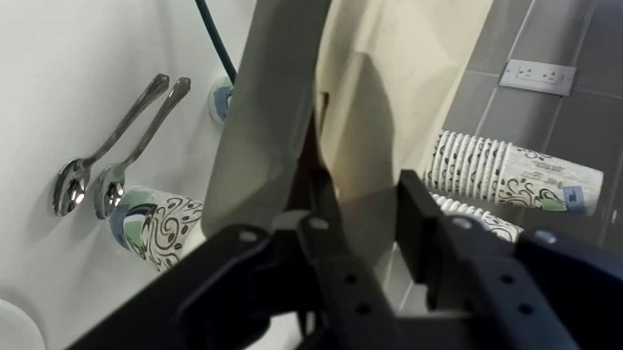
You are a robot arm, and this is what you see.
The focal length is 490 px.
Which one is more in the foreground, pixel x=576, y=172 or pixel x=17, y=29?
pixel x=17, y=29
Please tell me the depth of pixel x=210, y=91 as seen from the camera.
approx. 53.7 cm
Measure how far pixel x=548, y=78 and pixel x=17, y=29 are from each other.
approx. 85.0 cm
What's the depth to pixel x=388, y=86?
approx. 15.2 cm
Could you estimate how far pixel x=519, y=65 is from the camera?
approx. 93.5 cm
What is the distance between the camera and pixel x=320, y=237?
approx. 12.2 cm
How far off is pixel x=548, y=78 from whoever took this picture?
approx. 90.3 cm
